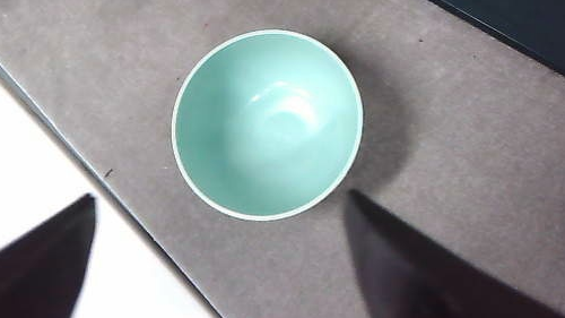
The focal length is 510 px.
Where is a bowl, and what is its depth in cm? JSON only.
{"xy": [267, 125], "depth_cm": 36.5}
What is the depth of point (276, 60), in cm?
35.0
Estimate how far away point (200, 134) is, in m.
0.35
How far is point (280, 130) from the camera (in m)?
0.36
